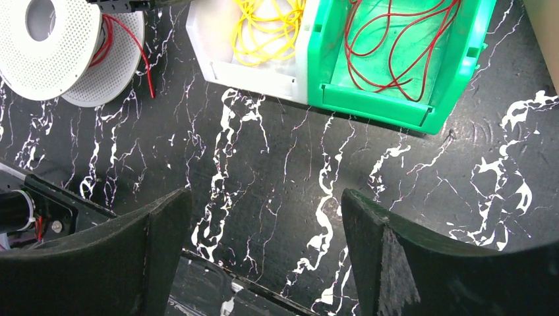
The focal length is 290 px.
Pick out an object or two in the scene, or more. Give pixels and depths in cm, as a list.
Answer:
- white spool (59, 39): 33.5 cm

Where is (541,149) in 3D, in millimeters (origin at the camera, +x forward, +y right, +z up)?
(249, 231, 10)

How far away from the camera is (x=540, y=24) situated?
23.8cm

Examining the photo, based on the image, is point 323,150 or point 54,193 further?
point 54,193

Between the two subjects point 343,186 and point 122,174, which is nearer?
point 343,186

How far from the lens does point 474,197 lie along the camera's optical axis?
0.878 feet

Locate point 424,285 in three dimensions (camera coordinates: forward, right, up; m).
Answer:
(0.066, 0.034, -0.029)

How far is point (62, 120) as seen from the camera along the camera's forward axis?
43.4cm

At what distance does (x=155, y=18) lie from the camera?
37.1 centimetres

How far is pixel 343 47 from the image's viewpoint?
29.4 centimetres

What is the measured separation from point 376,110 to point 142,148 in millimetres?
305

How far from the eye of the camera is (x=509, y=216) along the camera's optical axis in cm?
26.0

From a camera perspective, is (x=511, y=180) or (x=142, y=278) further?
(x=511, y=180)

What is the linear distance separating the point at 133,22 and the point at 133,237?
1.273ft

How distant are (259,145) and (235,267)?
0.154 m

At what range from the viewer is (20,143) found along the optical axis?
468 millimetres

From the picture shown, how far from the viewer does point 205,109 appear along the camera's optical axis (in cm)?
35.4

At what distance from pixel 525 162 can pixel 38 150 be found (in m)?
0.642
